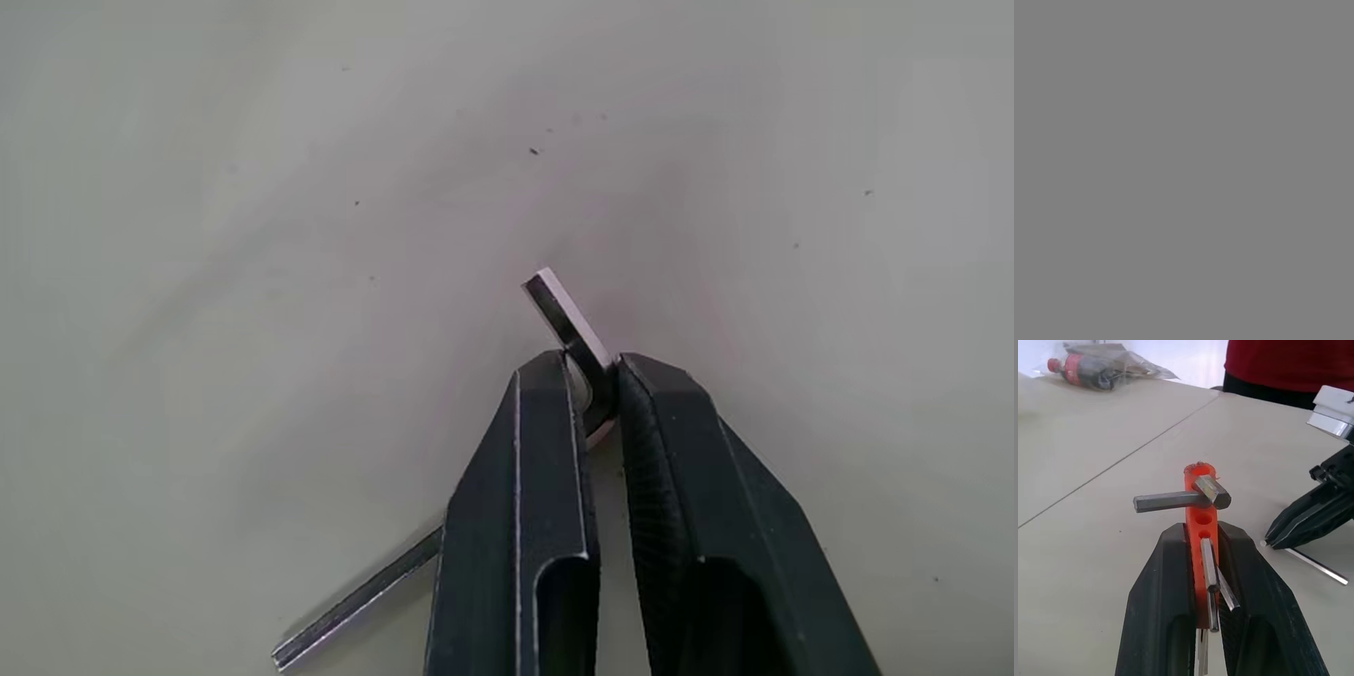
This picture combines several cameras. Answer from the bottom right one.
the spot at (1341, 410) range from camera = 17.8 cm
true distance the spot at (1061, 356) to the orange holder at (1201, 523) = 63.0 cm
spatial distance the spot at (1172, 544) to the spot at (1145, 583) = 1.4 cm
